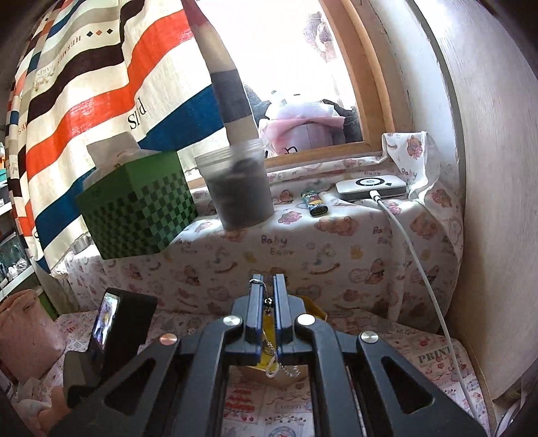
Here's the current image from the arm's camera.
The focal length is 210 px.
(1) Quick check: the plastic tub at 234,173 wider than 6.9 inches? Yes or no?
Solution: No
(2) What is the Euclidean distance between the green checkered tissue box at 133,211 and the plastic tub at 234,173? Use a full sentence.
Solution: The real-world distance between the green checkered tissue box at 133,211 and the plastic tub at 234,173 is approximately 5.8 inches.
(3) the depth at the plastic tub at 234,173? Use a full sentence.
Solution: From the lens, the plastic tub at 234,173 is about 9.3 inches away.
